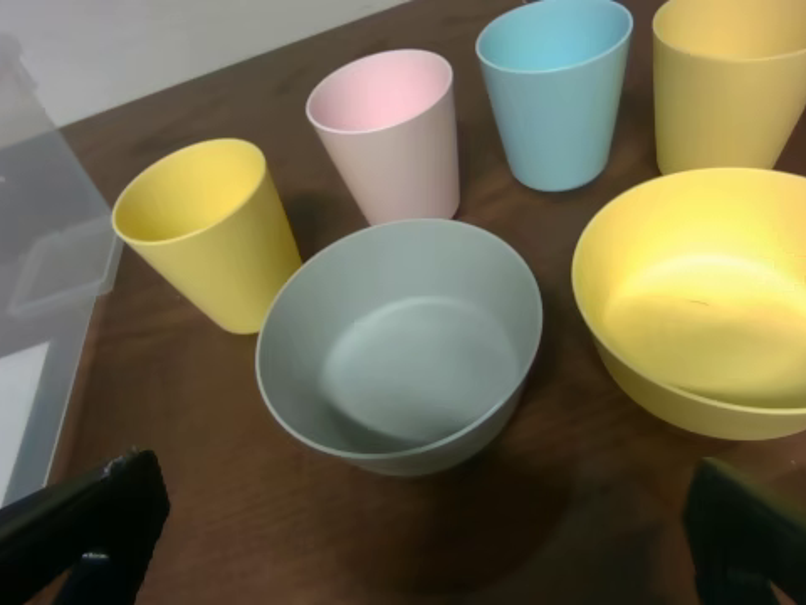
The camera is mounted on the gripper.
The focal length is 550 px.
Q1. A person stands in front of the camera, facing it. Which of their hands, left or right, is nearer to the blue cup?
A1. left

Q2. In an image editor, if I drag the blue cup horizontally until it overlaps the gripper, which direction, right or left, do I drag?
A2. left

